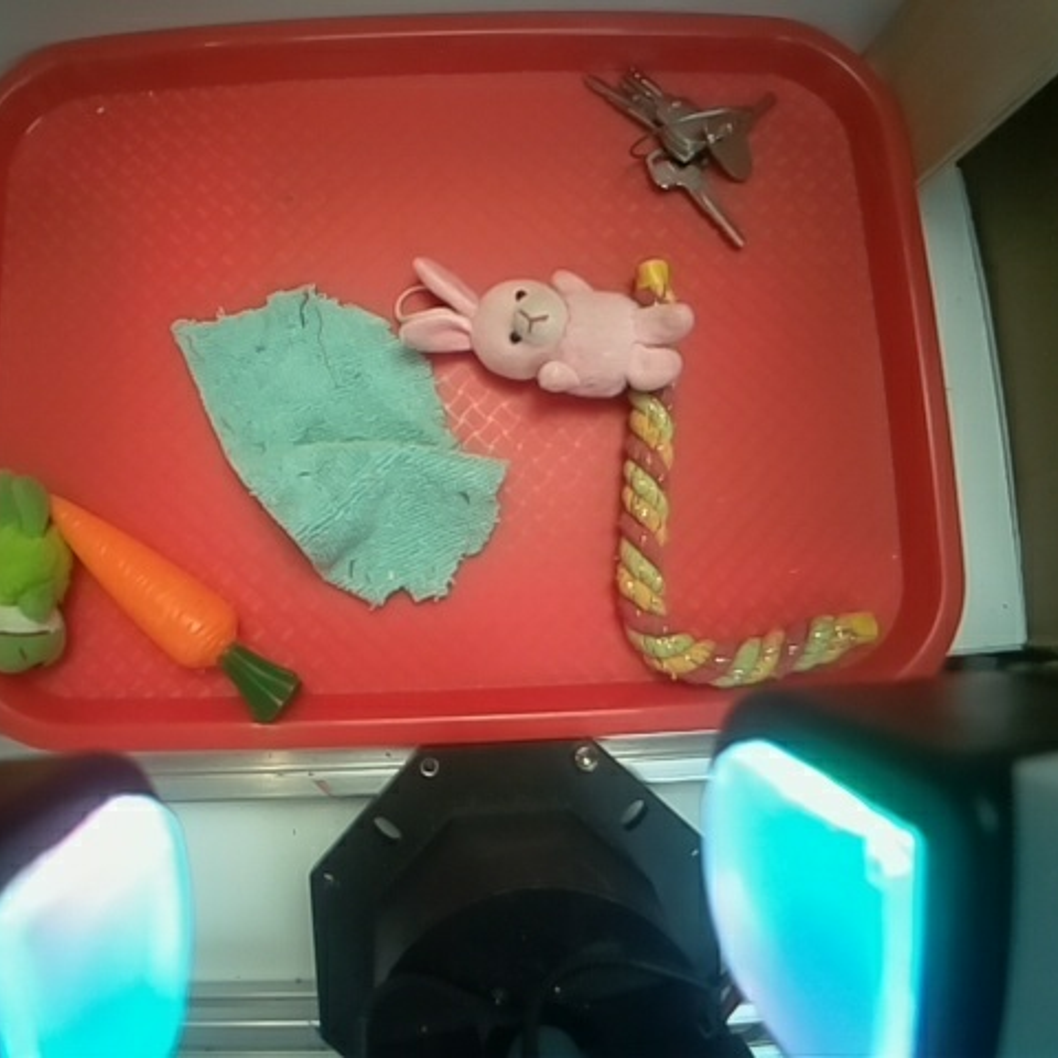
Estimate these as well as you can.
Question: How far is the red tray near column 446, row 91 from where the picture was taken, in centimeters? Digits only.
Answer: 31.5

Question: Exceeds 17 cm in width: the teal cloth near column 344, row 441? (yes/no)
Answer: No

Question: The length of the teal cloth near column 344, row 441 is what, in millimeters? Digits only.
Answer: 141

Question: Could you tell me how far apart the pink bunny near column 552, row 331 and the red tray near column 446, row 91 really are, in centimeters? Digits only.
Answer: 13.7

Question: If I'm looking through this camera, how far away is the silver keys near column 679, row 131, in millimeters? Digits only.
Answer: 305

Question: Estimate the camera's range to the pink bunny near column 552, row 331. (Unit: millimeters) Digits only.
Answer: 267

